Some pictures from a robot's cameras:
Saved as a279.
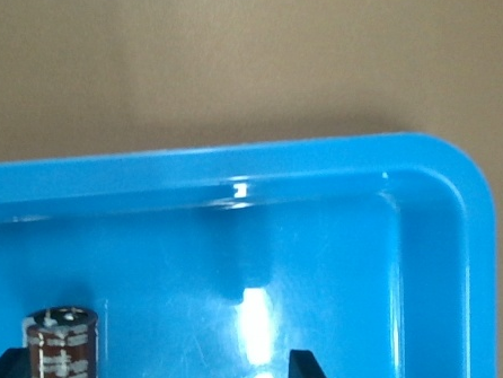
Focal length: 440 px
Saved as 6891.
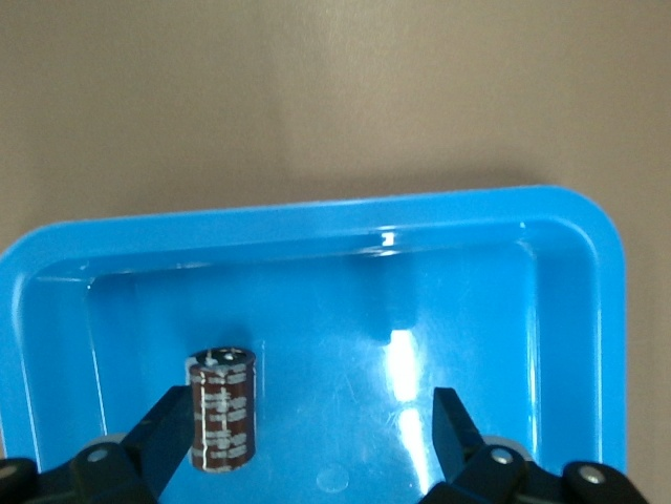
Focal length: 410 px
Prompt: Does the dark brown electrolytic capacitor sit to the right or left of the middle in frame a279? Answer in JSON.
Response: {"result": "left"}

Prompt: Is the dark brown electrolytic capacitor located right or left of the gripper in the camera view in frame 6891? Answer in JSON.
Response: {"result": "left"}

